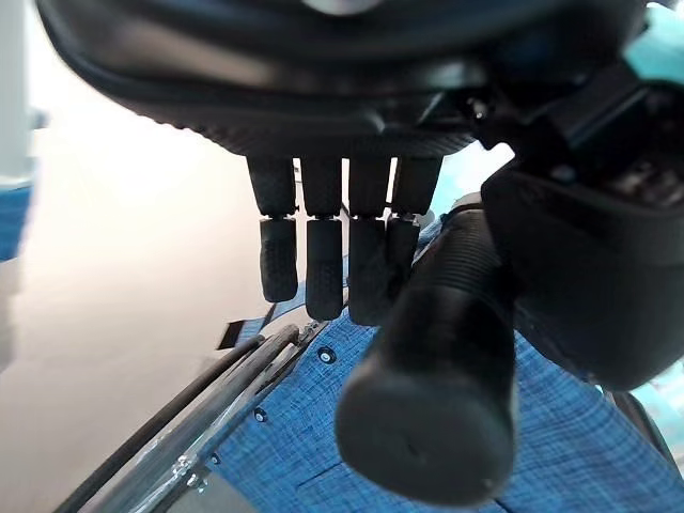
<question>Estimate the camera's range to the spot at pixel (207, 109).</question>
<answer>6cm</answer>
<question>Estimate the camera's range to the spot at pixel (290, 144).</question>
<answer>8cm</answer>
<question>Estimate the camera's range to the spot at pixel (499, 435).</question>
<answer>5cm</answer>
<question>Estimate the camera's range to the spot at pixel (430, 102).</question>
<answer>6cm</answer>
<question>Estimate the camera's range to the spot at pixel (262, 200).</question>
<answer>11cm</answer>
